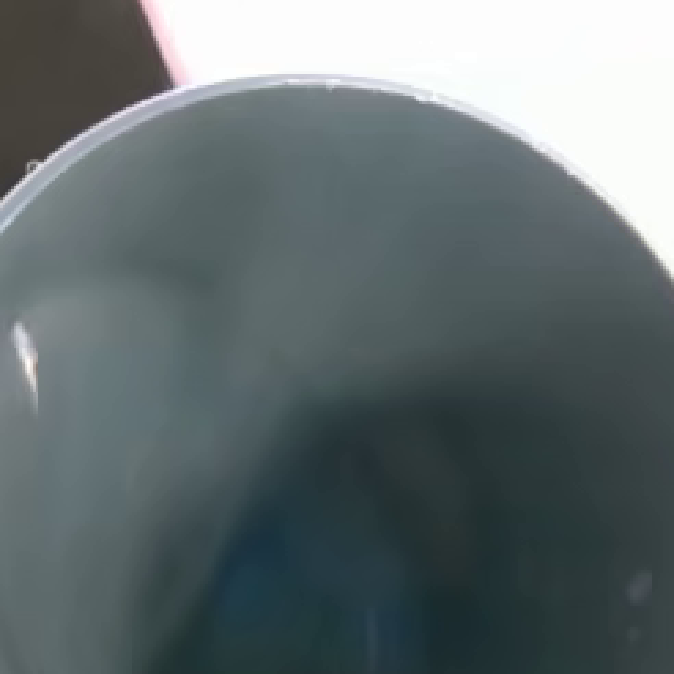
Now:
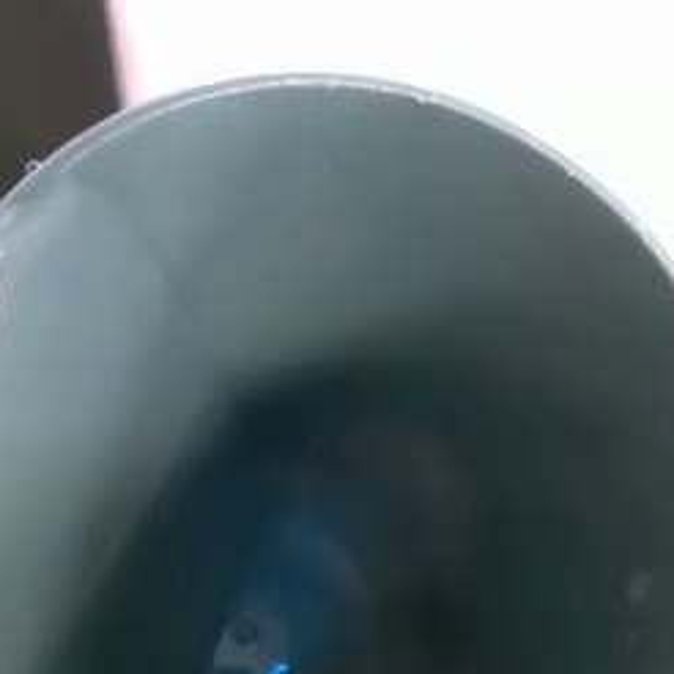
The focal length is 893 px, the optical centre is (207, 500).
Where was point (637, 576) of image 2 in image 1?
on the gripper
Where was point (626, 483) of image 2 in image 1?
on the gripper
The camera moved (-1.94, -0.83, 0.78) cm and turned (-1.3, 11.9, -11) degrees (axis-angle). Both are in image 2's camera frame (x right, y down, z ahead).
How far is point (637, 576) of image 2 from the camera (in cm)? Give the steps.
Same point in image 1: it moves with the camera, so can't triangulate
Estimated depth ≈ 8.4 cm
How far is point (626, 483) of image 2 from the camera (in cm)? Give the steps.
Same point in image 1: it moves with the camera, so can't triangulate
Estimated depth ≈ 8.5 cm
